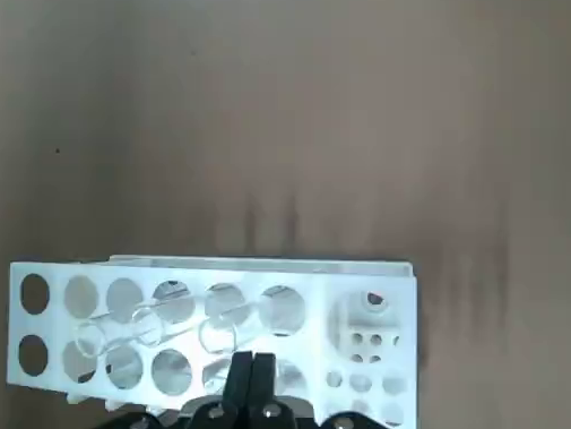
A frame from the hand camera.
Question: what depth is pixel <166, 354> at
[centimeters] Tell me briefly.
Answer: The range from the camera to pixel <166, 354> is 22.1 centimeters.

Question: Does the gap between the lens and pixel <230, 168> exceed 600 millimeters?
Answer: no

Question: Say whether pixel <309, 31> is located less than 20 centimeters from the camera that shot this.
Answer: no

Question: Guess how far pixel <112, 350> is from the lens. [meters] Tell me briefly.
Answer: Pixel <112, 350> appears at a camera distance of 0.226 meters.

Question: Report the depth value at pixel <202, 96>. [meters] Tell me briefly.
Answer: The z-distance from the camera to pixel <202, 96> is 0.324 meters.

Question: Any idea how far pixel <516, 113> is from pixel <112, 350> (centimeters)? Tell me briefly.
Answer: The segment joining pixel <516, 113> and pixel <112, 350> has a length of 27.0 centimeters.

